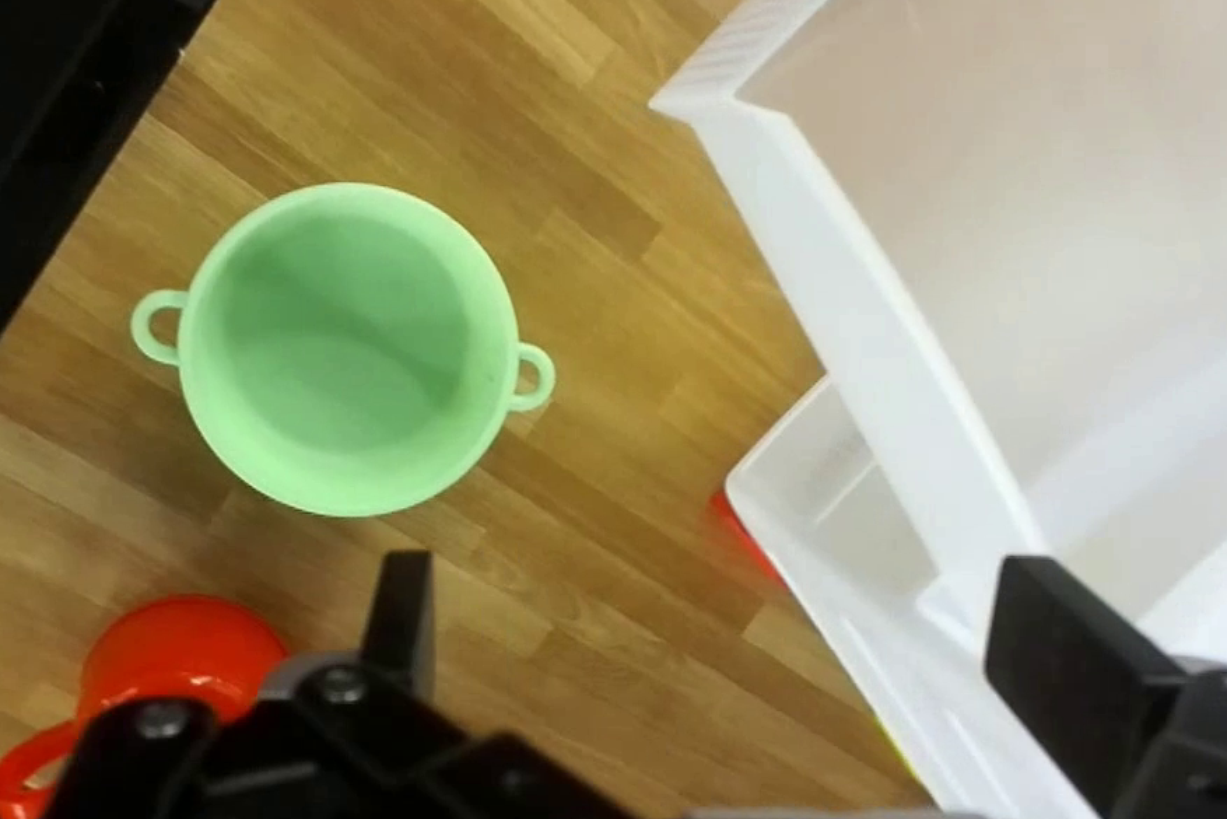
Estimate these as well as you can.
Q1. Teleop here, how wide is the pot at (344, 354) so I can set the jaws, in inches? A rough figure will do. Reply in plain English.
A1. The true width of the pot at (344, 354) is 6 in.

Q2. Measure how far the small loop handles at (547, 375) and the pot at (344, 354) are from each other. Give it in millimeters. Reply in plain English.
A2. The distance separating the small loop handles at (547, 375) and the pot at (344, 354) is roughly 104 mm.

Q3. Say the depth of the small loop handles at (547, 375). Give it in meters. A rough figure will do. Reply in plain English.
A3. In this image, the depth of the small loop handles at (547, 375) is roughly 0.51 m.

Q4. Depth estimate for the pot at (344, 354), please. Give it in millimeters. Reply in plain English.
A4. The pot at (344, 354) lies at roughly 522 mm from the camera.

